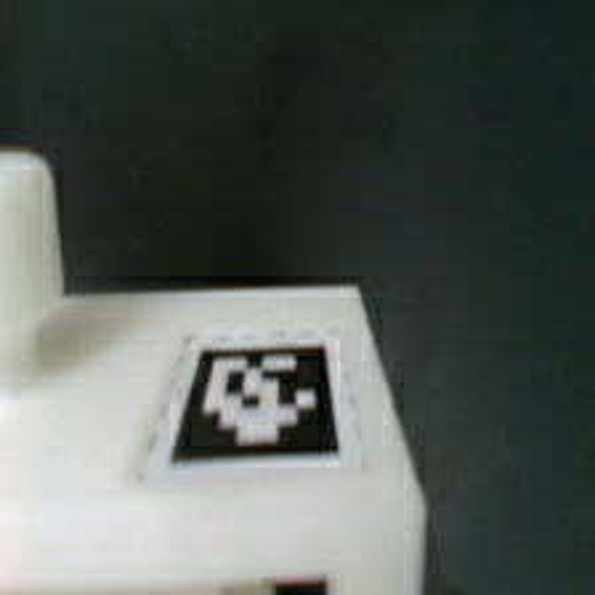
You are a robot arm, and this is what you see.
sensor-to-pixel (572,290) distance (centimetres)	13.7
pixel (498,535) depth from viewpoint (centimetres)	15.4
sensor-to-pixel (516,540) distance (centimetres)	15.4
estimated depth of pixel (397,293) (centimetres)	13.5
